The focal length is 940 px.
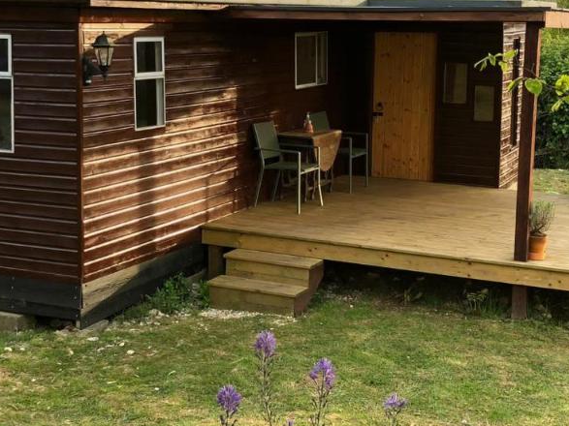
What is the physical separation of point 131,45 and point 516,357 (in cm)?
408

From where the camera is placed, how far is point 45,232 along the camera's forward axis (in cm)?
779

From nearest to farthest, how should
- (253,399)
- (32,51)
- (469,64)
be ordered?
(253,399) < (32,51) < (469,64)

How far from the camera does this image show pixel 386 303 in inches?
343

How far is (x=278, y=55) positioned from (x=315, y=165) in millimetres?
1380

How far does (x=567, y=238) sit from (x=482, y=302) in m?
1.27

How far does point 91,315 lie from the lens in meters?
7.90

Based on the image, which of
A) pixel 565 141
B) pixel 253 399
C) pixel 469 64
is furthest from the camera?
pixel 565 141

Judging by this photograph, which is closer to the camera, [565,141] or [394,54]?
[394,54]

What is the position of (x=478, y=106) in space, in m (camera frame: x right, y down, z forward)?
(2.42, -1.35, 11.75)

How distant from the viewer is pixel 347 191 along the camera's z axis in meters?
11.3

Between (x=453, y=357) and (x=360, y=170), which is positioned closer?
(x=453, y=357)

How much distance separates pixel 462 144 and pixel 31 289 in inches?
243

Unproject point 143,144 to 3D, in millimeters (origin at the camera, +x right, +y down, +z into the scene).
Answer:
(-1261, -614, 8350)

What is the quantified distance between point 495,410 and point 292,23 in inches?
234

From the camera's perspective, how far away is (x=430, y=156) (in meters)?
12.2

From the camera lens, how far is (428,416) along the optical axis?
19.6 ft

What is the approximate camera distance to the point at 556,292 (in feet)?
28.7

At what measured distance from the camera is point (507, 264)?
8095mm

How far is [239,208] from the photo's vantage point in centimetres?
1004

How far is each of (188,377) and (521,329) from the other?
2.94m

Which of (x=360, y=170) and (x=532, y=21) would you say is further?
(x=360, y=170)

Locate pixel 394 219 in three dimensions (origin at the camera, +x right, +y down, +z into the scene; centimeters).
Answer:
(112, 6, 969)
